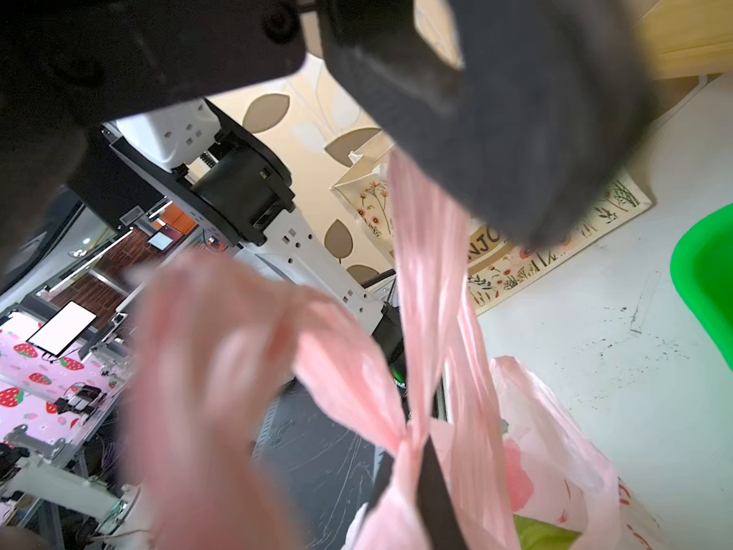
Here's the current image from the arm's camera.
Which object lies further away from the lens, the point at (611, 249) or the point at (314, 494)? Return JSON.
Answer: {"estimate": "point at (314, 494)"}
In this image, is the point at (583, 246) over 0.6 m away from the camera? Return JSON.
Answer: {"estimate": false}
Work out which of the point at (266, 441) and the point at (487, 256) is closer to the camera. Return JSON.
Answer: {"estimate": "point at (487, 256)"}
